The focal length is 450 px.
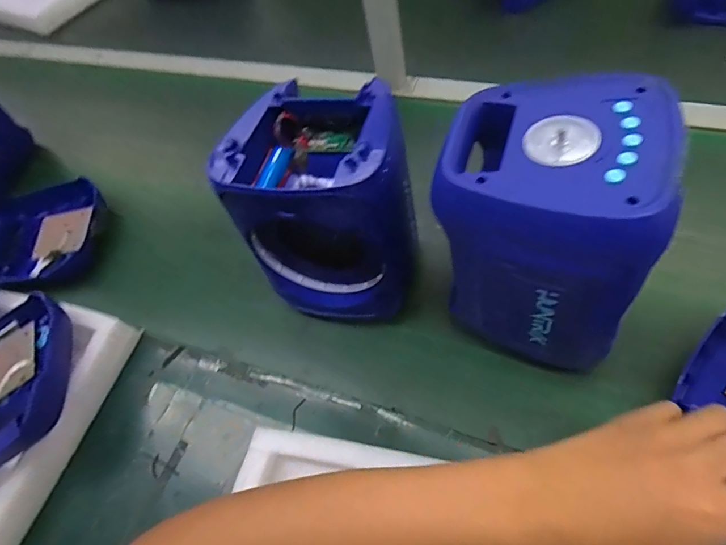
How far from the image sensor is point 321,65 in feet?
4.606

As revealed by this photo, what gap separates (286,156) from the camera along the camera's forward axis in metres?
0.466

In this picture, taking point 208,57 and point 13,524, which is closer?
point 13,524

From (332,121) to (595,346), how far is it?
34.3 cm

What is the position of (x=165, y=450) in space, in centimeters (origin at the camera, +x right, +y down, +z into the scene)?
(-20.7, 18.8, 49.1)

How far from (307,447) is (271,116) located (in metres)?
0.322

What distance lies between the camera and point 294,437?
1.416ft

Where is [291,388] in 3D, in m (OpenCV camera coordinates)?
(-0.078, 0.128, 0.504)

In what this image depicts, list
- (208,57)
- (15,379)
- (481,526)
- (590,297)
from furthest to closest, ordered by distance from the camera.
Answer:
1. (208,57)
2. (15,379)
3. (590,297)
4. (481,526)

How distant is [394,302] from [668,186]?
0.304 metres

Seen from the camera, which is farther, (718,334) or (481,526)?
(718,334)

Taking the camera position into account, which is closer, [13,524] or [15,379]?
[13,524]

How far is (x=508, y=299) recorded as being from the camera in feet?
1.260

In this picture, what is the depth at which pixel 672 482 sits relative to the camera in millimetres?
246

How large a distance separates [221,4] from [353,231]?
3.717 ft

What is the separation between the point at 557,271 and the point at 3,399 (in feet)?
1.885

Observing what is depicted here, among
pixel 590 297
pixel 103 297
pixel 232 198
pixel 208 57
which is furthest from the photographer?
pixel 208 57

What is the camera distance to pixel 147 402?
0.536 metres

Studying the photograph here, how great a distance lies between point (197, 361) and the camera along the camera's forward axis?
21.35 inches

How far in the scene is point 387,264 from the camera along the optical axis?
46.9cm

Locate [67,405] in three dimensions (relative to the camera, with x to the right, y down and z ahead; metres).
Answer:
(-0.306, 0.138, 0.493)

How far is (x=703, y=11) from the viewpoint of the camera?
2.289 feet

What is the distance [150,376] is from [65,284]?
22.2 centimetres
